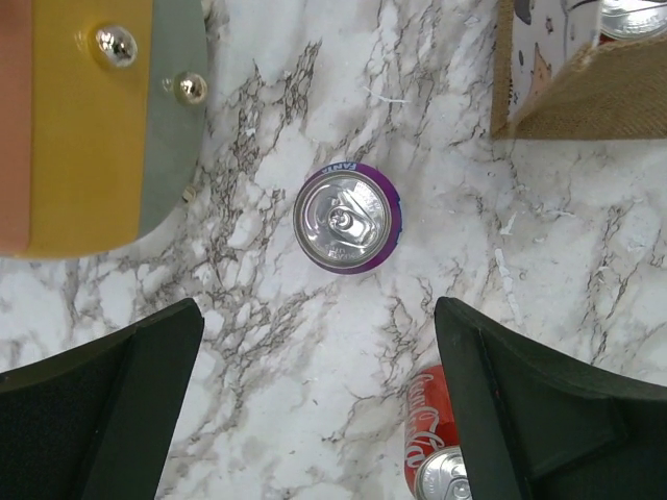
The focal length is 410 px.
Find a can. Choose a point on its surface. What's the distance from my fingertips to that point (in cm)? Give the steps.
Where the fingertips would meet: pixel (317, 306), depth: about 14.9 cm
Can: pixel (348, 221), depth: about 22.3 cm
Ahead = object depth - fingertip depth = 22.3 - 14.9 = 7.4 cm
Right of the fingertips: about 1.3 cm
Down from the fingertips: about -3.7 cm
Straight-line distance = sqrt(ahead^2 + right^2 + down^2) = sqrt(7.4^2 + 1.3^2 + (-3.7)^2) = 8.4 cm
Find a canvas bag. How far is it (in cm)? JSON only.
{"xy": [608, 91], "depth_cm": 21.2}
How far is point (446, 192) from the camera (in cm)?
32.2
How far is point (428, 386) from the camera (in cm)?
29.7
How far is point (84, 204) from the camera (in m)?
0.218
